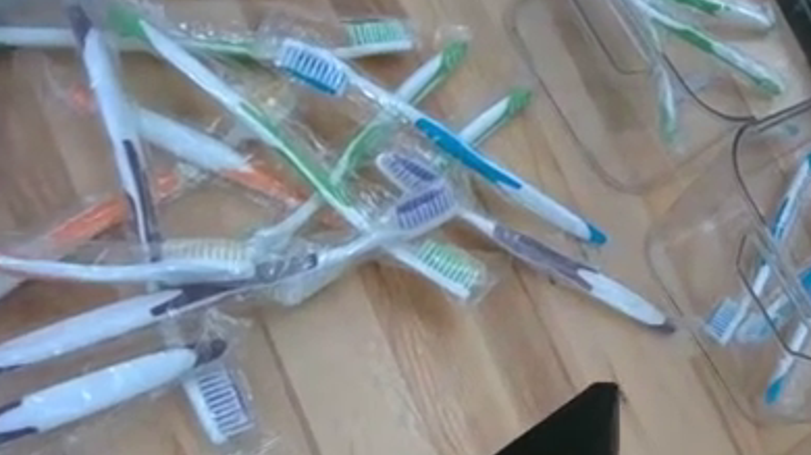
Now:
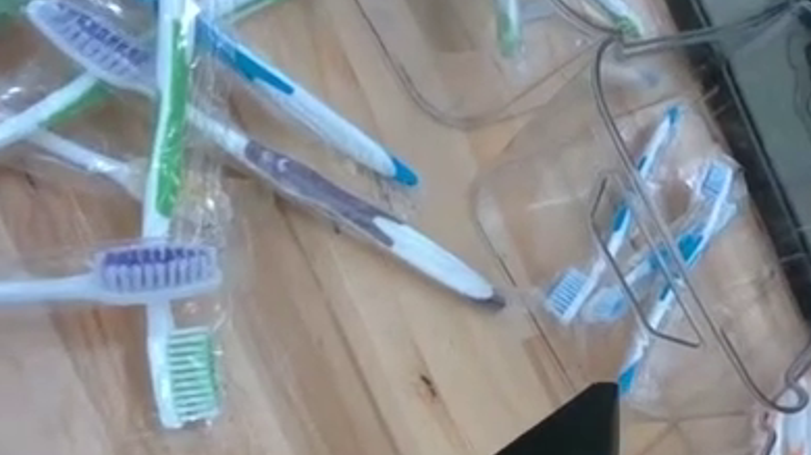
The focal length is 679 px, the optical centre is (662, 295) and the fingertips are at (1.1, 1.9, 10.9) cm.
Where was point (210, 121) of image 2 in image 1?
[471, 214]
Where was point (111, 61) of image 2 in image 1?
[419, 185]
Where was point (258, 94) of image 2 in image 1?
[500, 192]
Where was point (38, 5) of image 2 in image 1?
[381, 157]
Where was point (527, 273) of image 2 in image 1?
[691, 305]
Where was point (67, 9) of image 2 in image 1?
[397, 157]
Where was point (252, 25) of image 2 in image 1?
[491, 142]
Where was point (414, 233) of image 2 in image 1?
[606, 279]
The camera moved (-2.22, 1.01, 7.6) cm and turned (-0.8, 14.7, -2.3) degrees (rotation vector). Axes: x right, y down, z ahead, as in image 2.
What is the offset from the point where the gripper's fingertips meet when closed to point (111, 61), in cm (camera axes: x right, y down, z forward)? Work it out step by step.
Match in image 1: (419, 185)
Lens distortion: small
With the camera's turn undone = (419, 185) rotated by (0.8, -14.7, 2.3) degrees = (202, 144)
Parallax in x = 202 - 111 = 91 px
Pixels from centre = 202 - 662 = -460 px
Depth = (focal length * move right - pixels from centre * move ahead) / parallax = (679 * (-2.22) - (-460) * 7.6) / 91 = (-1507.38 - (-3496)) / 91 = 1988.62 / 91 = 21.9 cm
Right of the camera: about -18.0 cm
Down from the camera: about -7.6 cm
Offset = (right, down, depth) - fingertips = (-18.0, -7.6, 21.9) - (1.1, 1.9, 10.9) = (-19.1, -9.5, 11.0) cm
Between the fingers? no
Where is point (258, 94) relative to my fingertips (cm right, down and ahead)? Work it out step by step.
Match in image 1: (500, 192)
Lens distortion: small
With the camera's turn undone = (500, 192) rotated by (0.8, -14.7, 2.3) degrees = (304, 160)
Parallax in y = 160 - 94 = 66 px
Pixels from centre = 160 - 295 = -135 px
Depth = (focal length * move down - pixels from centre * move ahead) / parallax = (679 * 1.01 - (-135) * 7.6) / 66 = (685.79 - (-1026)) / 66 = 1711.79 / 66 = 25.9 cm
Right of the camera: about -15.6 cm
Down from the camera: about -7.7 cm
Offset = (right, down, depth) - fingertips = (-15.6, -7.7, 25.9) - (1.1, 1.9, 10.9) = (-16.7, -9.6, 15.0) cm
Between the fingers? no
